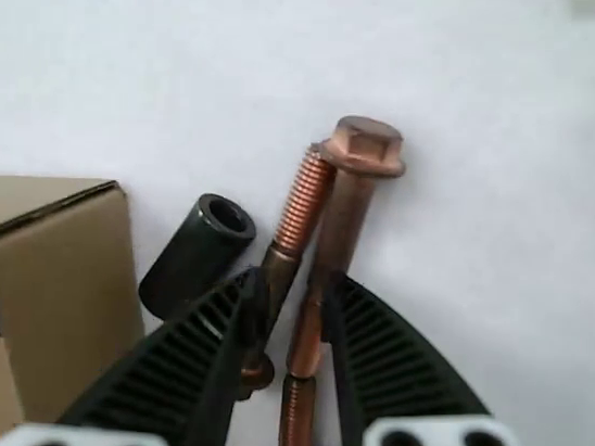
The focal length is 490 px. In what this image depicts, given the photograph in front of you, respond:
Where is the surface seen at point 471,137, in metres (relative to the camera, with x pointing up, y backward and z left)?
(0.021, -0.122, -0.043)

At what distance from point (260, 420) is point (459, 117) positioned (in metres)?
0.113

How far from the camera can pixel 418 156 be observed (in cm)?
12.6

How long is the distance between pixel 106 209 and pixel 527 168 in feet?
0.369

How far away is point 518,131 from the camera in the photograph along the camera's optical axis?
0.119 m

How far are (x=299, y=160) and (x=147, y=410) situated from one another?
74 mm

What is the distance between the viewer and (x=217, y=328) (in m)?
0.110

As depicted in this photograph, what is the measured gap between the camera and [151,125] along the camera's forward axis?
14.0cm

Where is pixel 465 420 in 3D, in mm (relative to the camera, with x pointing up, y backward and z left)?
(-31, -78, -26)

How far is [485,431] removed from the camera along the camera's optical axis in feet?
0.249

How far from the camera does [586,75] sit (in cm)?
11.3

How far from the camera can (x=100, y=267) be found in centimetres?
13.7

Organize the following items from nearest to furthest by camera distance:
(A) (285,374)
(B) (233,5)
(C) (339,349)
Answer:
(C) (339,349), (B) (233,5), (A) (285,374)

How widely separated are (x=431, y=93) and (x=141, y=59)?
78 millimetres

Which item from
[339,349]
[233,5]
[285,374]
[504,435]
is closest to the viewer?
[504,435]

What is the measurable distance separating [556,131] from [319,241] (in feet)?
0.207

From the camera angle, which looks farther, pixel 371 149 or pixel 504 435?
pixel 371 149

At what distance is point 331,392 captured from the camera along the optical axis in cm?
15.4

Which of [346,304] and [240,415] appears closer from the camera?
[346,304]

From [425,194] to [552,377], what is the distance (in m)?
0.062

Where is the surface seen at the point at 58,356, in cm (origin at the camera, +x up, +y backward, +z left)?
(-3.3, -12.2, 5.9)

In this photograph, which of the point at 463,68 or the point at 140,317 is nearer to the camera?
the point at 463,68

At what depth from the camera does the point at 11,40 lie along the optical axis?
0.461ft
